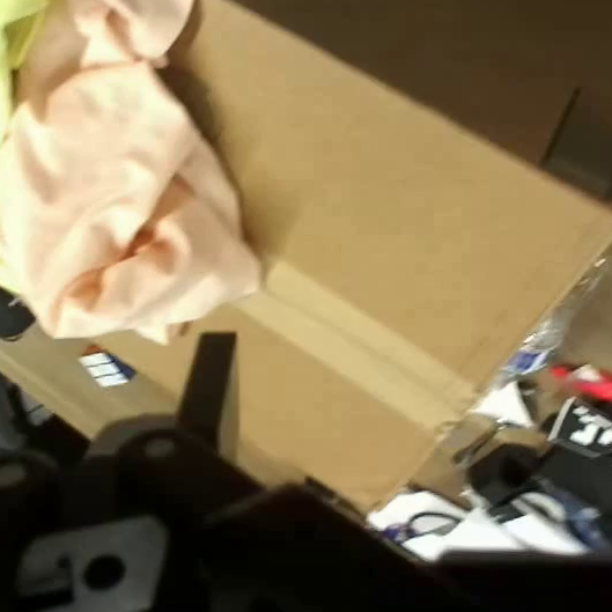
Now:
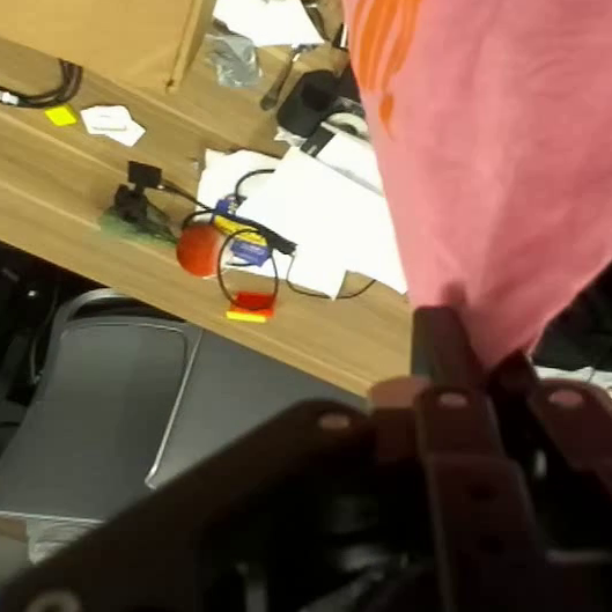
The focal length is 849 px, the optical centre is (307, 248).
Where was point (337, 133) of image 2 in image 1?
[527, 513]
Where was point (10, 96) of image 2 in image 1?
hidden
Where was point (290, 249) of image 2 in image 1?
hidden
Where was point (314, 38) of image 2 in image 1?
[522, 420]
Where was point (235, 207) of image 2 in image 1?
[403, 538]
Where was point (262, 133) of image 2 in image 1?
[448, 482]
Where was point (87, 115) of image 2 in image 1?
hidden
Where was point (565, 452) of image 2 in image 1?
on the gripper
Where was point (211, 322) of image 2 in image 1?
out of view
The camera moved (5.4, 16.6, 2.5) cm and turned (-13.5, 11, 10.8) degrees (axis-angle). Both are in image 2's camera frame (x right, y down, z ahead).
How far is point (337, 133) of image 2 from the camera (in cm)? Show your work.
Same point in image 1: (527, 513)
Lens distortion: small
With the camera's turn undone = (527, 513) rotated by (13.5, -11, -10.8) degrees = (379, 273)
Disparity in y = 273 − 133 = 140 px
Pixels from centre = 273 − 248 = 25 px
Depth = (focal length × move down − pixels from centre × move ahead) / disparity = (849 × 16.6 − 25 × 2.5) / 140 = (14093.4 − 62.5) / 140 = 14030.9 / 140 = 100.2 cm
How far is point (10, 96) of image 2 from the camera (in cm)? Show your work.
Same point in image 1: hidden, so can't triangulate
Depth by eye ≈ 110.9 cm
